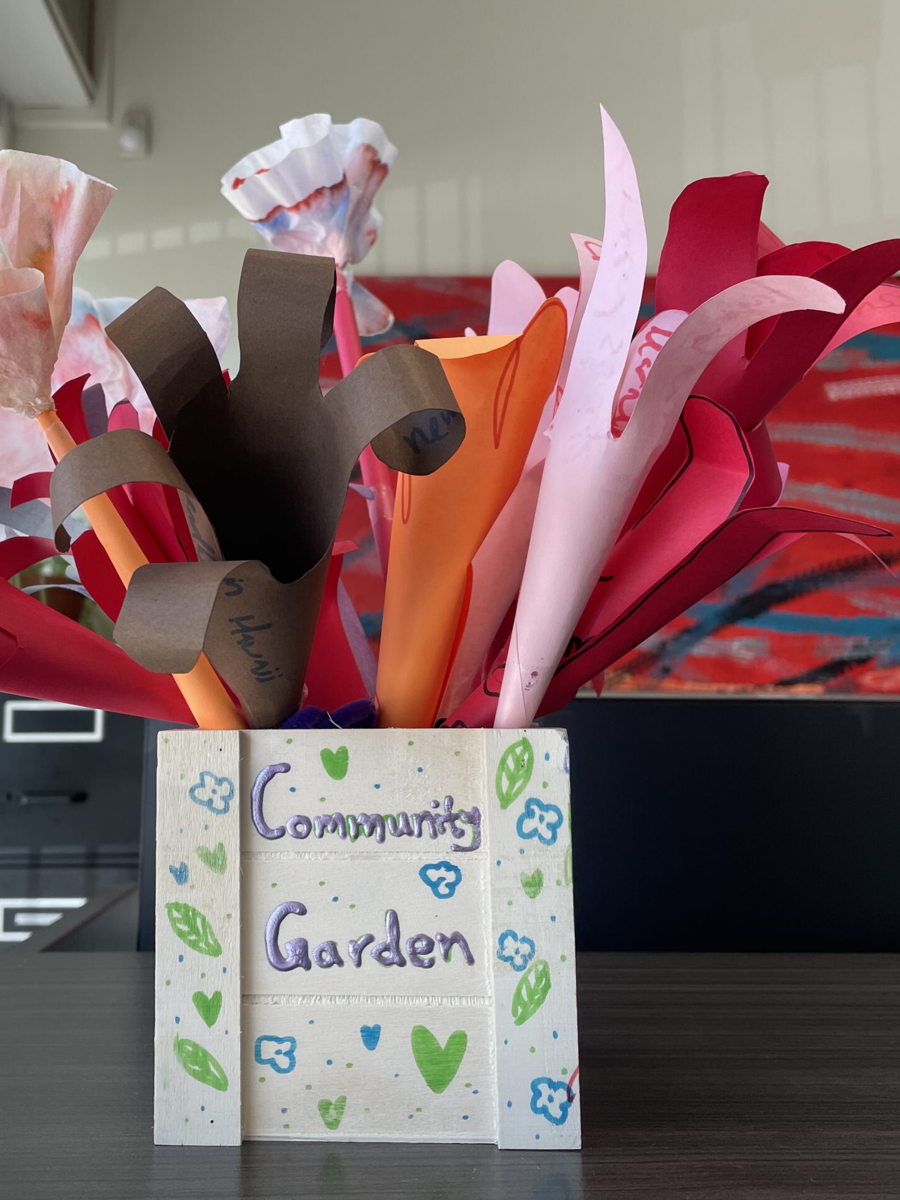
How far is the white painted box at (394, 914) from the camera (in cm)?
40.2
